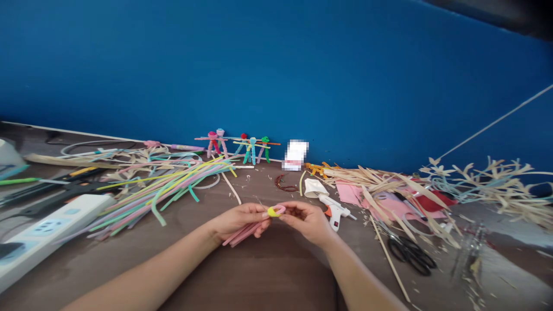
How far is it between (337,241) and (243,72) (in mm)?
1509

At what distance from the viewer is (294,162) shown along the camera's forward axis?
565 millimetres

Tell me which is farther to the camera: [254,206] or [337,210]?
[337,210]

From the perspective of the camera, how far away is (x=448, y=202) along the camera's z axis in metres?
0.433

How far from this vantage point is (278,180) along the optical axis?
1.573 feet

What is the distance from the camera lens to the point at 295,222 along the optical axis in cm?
24.9

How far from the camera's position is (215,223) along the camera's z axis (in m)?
0.250

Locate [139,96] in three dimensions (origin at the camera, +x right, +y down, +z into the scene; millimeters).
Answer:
(-1436, -764, 1398)

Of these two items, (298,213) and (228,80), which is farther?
(228,80)

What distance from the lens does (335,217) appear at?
1.224 ft

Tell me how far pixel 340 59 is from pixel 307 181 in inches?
39.49

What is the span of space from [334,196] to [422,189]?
31.8 cm

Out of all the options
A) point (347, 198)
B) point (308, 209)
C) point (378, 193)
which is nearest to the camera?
point (308, 209)

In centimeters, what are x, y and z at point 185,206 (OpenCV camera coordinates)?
(-23.7, 17.1, 34.1)

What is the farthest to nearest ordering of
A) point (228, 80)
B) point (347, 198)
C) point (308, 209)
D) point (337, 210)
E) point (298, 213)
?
point (228, 80), point (347, 198), point (337, 210), point (298, 213), point (308, 209)

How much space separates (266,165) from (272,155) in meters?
0.057

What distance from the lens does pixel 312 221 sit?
0.826 ft

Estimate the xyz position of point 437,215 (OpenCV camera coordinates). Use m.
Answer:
(0.528, 0.282, 0.480)

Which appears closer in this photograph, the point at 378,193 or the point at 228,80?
the point at 378,193

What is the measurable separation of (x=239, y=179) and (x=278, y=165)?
16.6cm

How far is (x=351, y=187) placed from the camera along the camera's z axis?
0.514 metres

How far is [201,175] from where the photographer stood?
1.295 ft

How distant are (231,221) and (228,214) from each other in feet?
0.070
